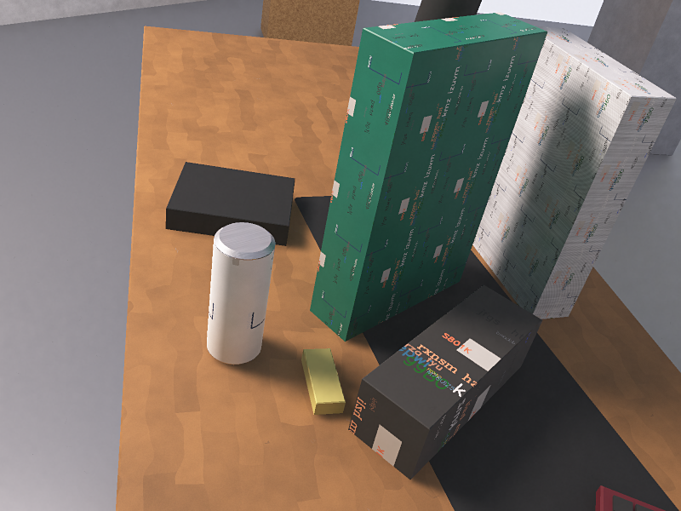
Distance between pixel 466,176 and pixel 472,424 please
(Unit: inches) Format: JSON
Answer: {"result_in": 9.6}
distance from camera to the box at 230,201 (inches)? Format: JSON
Answer: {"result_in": 31.5}
How far back from the lens is pixel 288,337 (inches)? Format: JSON
Answer: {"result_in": 26.3}
